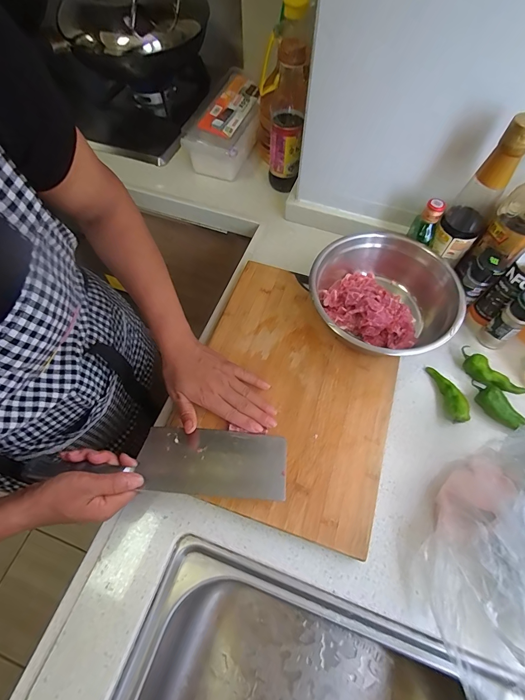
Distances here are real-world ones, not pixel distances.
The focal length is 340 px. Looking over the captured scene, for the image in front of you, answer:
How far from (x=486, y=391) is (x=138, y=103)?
1.040m

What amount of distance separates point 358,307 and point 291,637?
517 mm

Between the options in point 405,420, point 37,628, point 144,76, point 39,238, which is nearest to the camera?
point 39,238

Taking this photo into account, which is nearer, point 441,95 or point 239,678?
point 239,678

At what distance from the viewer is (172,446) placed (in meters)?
0.430

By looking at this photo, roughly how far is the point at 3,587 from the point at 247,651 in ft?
3.378

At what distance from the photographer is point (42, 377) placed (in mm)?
334

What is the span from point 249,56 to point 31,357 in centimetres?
104.6

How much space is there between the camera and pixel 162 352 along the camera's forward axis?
44.3 cm

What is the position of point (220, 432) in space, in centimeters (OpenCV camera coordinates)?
(-5.4, 10.7, 44.5)

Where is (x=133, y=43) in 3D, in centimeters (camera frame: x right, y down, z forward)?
(-27.9, -66.3, 73.2)

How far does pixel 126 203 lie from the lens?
0.402 m

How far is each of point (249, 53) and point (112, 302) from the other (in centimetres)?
86.3

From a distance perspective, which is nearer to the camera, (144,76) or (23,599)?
(144,76)

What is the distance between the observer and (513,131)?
0.390 metres

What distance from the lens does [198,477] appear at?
405mm

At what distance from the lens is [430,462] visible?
1.478ft

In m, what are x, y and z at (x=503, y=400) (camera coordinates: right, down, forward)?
(0.333, 0.069, 0.470)

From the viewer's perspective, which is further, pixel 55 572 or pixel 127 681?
pixel 55 572

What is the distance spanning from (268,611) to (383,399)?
39.2 cm

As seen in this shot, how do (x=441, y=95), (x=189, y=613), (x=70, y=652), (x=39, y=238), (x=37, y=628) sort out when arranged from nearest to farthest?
(x=39, y=238)
(x=70, y=652)
(x=189, y=613)
(x=441, y=95)
(x=37, y=628)

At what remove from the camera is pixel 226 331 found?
53.2 centimetres

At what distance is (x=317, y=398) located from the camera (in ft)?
1.572
